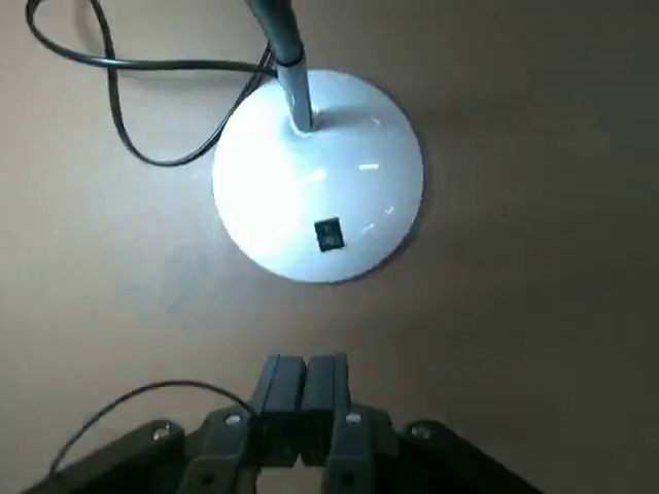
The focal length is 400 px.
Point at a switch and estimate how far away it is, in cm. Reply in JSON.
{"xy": [327, 235], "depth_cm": 24.8}
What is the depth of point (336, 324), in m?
0.281
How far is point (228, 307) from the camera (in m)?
0.281
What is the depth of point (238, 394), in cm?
28.6
